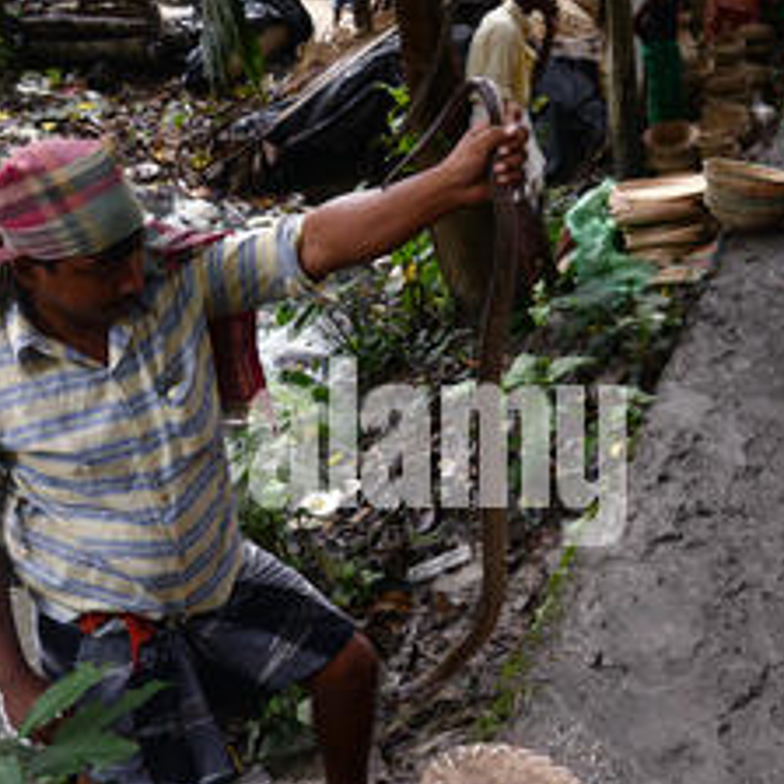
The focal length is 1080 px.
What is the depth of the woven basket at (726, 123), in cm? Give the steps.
Opposite edges: (699, 120), (753, 120)
True size: about 34.2 cm
Size in pixels = 753 - 699 = 54 px
Depth = focal length * true size / size in pixels = 1080 * 34.2 / 54 = 684.0 cm
